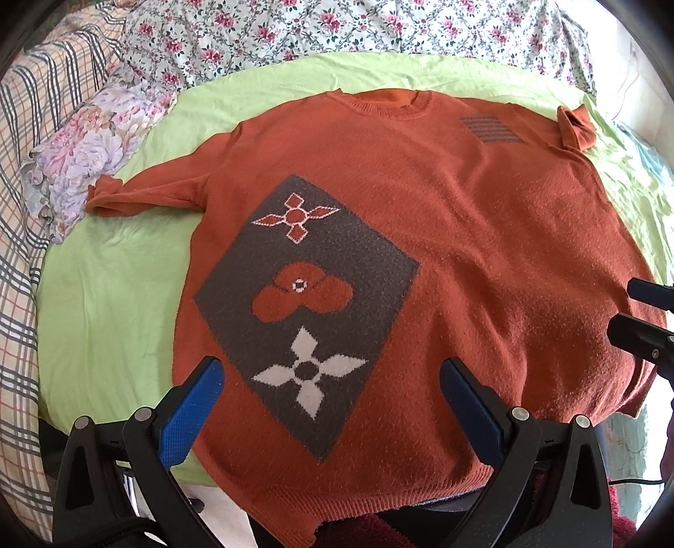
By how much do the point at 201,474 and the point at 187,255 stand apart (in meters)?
0.198

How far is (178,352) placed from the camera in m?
0.169

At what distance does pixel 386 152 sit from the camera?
0.268 metres

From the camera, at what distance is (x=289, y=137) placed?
296mm

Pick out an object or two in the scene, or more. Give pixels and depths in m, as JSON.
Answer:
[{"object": "orange sweater", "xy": [442, 236], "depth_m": 0.206}, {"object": "green sheet", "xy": [110, 295], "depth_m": 0.212}]

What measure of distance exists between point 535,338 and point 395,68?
0.554m

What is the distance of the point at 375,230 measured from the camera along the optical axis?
211mm

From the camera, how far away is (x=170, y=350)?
17.7cm

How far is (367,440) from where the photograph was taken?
13.6 cm

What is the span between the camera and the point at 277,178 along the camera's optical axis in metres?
0.252

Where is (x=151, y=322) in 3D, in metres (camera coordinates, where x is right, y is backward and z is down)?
(-0.162, -0.192, 0.035)

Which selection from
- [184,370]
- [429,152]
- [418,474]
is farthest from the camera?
[429,152]

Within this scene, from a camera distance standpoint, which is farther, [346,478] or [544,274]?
[544,274]

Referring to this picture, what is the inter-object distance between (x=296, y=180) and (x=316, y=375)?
0.190 m

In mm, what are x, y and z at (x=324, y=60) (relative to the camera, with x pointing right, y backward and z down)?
(-17, -415, -487)

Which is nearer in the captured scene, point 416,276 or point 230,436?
point 230,436

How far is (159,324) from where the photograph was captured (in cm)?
19.0

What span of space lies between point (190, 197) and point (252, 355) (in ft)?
0.627
